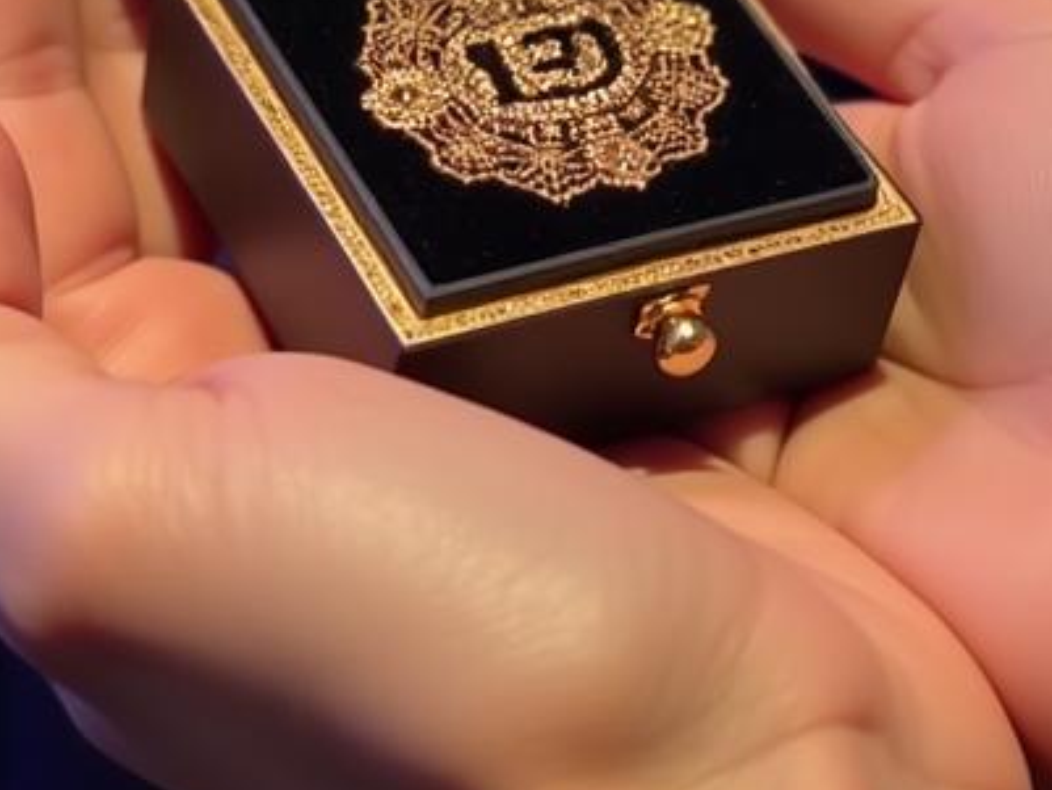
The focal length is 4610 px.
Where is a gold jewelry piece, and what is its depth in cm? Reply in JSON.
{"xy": [541, 69], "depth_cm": 44.7}
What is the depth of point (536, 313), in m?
0.420
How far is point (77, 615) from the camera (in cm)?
38.1
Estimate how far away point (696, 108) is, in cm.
44.9
